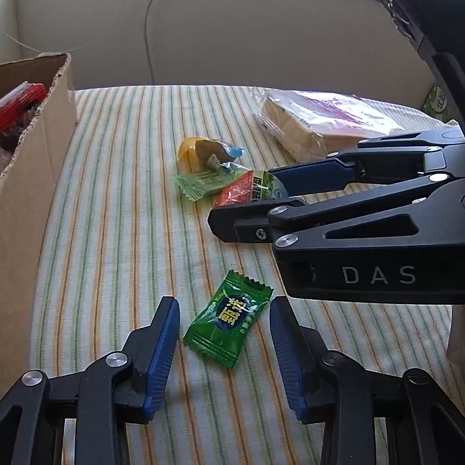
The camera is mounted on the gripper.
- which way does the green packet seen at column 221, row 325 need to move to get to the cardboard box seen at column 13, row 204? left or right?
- Left.
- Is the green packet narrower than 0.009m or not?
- No.
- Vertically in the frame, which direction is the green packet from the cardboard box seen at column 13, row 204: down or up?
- Down.
